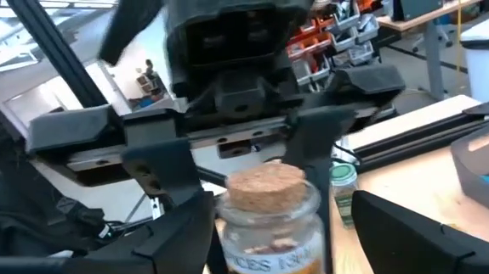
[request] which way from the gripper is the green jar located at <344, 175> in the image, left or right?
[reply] Right
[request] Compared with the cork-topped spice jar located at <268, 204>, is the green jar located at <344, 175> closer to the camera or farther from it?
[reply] Farther
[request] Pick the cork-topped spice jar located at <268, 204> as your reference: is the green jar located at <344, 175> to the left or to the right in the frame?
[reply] Right
